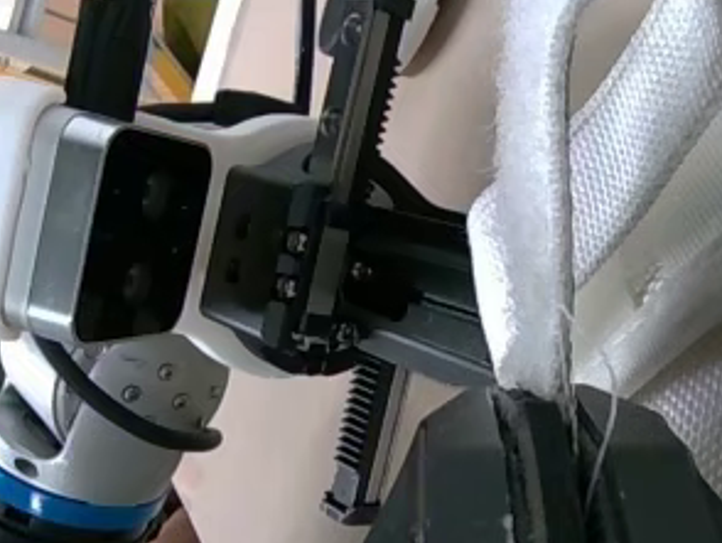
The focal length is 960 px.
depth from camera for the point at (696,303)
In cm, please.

10

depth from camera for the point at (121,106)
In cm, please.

19

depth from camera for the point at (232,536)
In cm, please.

46

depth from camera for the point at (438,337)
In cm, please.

20

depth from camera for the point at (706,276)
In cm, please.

10

